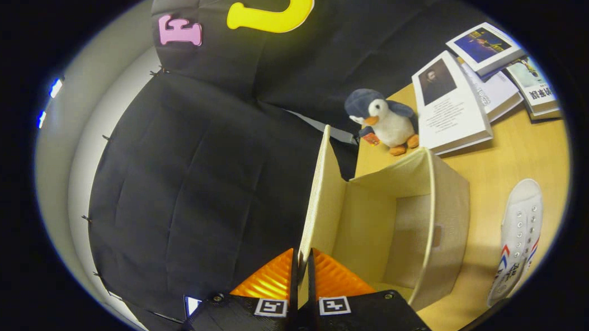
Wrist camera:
What is the depth value of the spot at pixel (169, 209)?
Answer:
679 mm
For the log: distance between the spot at pixel (347, 104) and the beige fabric storage box at (446, 213)?
Answer:
338 mm
Going by depth from the camera, is the beige fabric storage box at (446, 213) the nearer one relative to the plush penguin at (385, 119)?
Answer:
Yep
For my depth test, please say which of the spot at pixel (415, 174) and the spot at pixel (192, 223) is the farther object.
Answer:
The spot at pixel (192, 223)
is the spot at pixel (347, 104) further away than 800 mm from cam
Answer:
Nope
Which has the larger depth value, the spot at pixel (419, 65) or the spot at pixel (232, 252)?
Answer:
The spot at pixel (232, 252)
